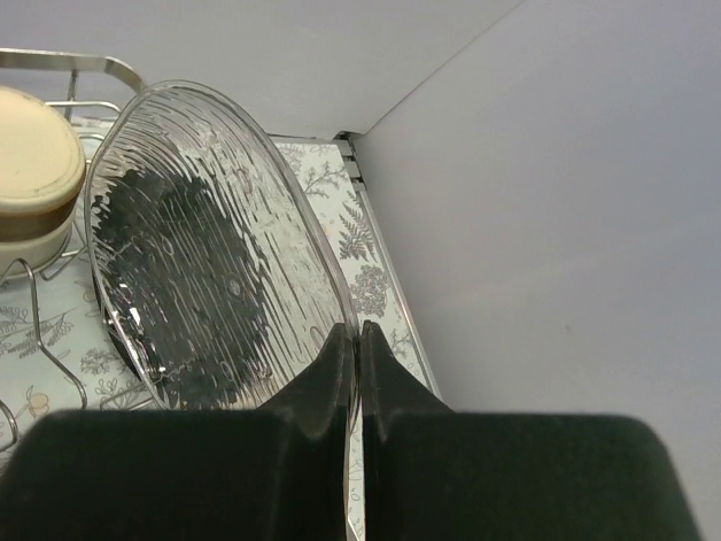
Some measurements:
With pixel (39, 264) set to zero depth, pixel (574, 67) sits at 140 millimeters.
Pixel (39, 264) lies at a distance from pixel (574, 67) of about 439 millimeters.
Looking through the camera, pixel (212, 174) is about 175 millimeters away.
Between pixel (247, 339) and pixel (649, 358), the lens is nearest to pixel (247, 339).
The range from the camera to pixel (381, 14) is 369 millimeters.
